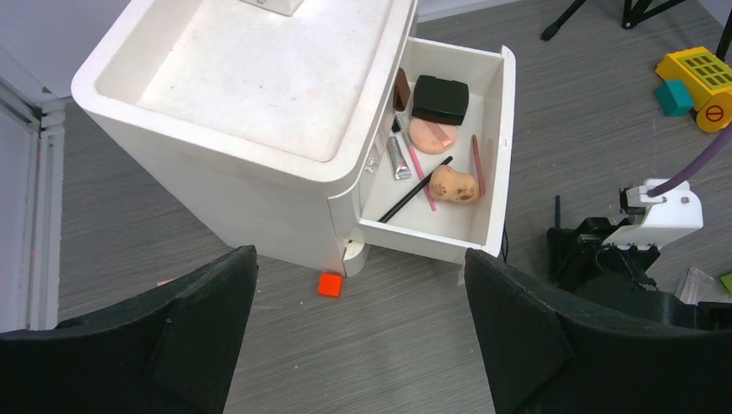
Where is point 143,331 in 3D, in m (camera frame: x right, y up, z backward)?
(-0.044, -0.024, -0.074)

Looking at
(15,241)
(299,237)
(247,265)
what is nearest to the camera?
(247,265)

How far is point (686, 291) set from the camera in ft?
1.49

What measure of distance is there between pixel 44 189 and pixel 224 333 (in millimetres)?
594

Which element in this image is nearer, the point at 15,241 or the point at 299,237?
the point at 299,237

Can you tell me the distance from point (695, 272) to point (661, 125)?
230mm

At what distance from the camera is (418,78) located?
47.3cm

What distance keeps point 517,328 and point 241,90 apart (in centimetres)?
27.0

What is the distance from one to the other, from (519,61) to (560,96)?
90 millimetres

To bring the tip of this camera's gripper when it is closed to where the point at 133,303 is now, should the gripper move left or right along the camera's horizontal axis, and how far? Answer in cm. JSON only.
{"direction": "left", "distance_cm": 5.3}

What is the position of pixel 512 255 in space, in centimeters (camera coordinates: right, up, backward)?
(18.9, -6.0, -48.0)

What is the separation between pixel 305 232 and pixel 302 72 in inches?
5.44

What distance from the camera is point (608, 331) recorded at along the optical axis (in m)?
0.06

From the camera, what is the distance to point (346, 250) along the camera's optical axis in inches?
15.71

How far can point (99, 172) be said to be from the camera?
0.53 meters

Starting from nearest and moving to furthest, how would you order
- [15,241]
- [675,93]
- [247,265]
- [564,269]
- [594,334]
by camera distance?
[594,334] < [247,265] < [564,269] < [15,241] < [675,93]

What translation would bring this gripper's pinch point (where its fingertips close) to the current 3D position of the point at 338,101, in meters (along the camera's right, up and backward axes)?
(-0.018, 0.100, -0.136)

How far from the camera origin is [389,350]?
1.423 ft

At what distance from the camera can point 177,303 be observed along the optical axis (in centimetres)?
8.8

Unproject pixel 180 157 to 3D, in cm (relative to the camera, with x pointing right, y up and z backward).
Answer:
(-13.4, 3.7, -26.9)

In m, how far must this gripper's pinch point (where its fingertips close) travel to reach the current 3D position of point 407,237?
0.20

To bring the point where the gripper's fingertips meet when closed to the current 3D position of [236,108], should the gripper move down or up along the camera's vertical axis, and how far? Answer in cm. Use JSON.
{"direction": "up", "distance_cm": 9.5}

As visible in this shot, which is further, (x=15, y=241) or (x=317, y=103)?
(x=15, y=241)

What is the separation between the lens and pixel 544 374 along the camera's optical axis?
83mm

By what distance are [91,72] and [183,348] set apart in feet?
0.84

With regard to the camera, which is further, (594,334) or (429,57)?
(429,57)

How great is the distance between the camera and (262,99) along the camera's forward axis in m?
0.29
